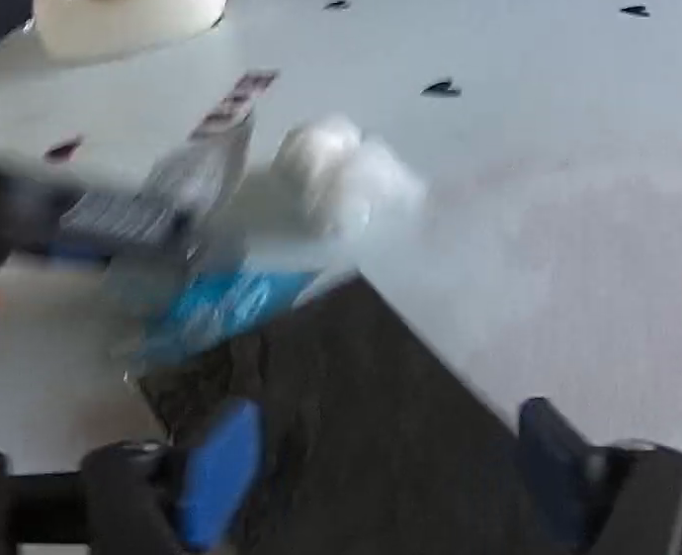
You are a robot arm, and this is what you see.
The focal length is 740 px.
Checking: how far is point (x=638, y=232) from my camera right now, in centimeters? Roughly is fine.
Estimated at 31 centimeters.
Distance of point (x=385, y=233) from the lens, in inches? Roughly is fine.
Roughly 13 inches from the viewpoint.
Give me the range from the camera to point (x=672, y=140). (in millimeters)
Maybe 364 millimeters.
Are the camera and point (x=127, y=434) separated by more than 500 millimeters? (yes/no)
No.
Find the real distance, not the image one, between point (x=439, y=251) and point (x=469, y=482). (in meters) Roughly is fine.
About 0.13 meters.
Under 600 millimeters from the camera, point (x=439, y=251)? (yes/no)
Yes.
